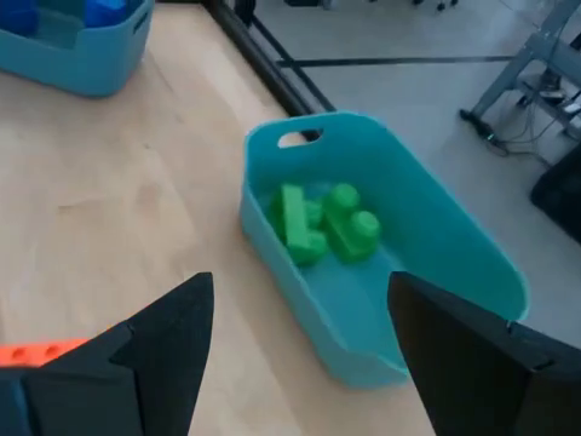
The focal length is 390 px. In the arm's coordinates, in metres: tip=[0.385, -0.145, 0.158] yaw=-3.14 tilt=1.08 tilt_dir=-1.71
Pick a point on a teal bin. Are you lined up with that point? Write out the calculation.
Teal bin: pixel (455, 262)
Spot straight below the gripper: (211, 425)
Gap right in the image ≈ 0.171 m
Gap up in the image ≈ 0.114 m
Image right, in the arm's axes = (cos(yaw), sin(yaw)) = (cos(-3.14), sin(-3.14)) = (-1.000, -0.002)
Image up, in the arm's axes = (-sin(yaw), cos(yaw)) = (0.002, -1.000)
Move = gap right * image right + gap up * image up = 0.171 * (-1.000, -0.002) + 0.114 * (0.002, -1.000) = (-0.171, -0.114) m
Goal = tip + move = (0.385, -0.145) + (-0.171, -0.114) = (0.214, -0.259) m
Distance to move = sqrt((-0.171)^2 + (-0.114)^2) = 0.206 m
Lined up (within 0.02 m)? 0.206 >= 0.02, so no
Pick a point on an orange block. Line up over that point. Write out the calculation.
Orange block: pixel (27, 355)
Spot straight below the gripper: (211, 425)
Gap right in the image ≈ -0.104 m
Gap up in the image ≈ 0.021 m
Image right, in the arm's axes = (cos(yaw), sin(yaw)) = (cos(-3.14), sin(-3.14)) = (-1.000, -0.002)
Image up, in the arm's axes = (-sin(yaw), cos(yaw)) = (0.002, -1.000)
Move = gap right * image right + gap up * image up = -0.104 * (-1.000, -0.002) + 0.021 * (0.002, -1.000) = (0.104, -0.021) m
Goal = tip + move = (0.385, -0.145) + (0.104, -0.021) = (0.489, -0.166) m
Distance to move = sqrt(0.104^2 + (-0.021)^2) = 0.106 m
Already lined up (within 0.02 m)? 0.106 >= 0.02, so no
